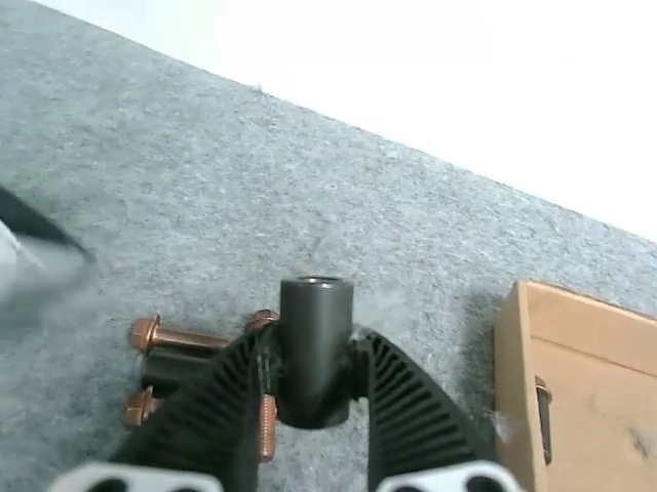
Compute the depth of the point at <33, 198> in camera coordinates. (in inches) Maybe 11.1 inches.
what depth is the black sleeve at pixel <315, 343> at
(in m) About 0.117 meters.
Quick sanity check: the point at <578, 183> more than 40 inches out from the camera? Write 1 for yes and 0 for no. 0
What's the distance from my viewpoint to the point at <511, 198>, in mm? 424 millimeters, roughly.
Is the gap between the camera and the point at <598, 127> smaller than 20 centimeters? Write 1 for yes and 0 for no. 0
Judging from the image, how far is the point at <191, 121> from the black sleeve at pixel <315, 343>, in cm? ~33.2 centimeters
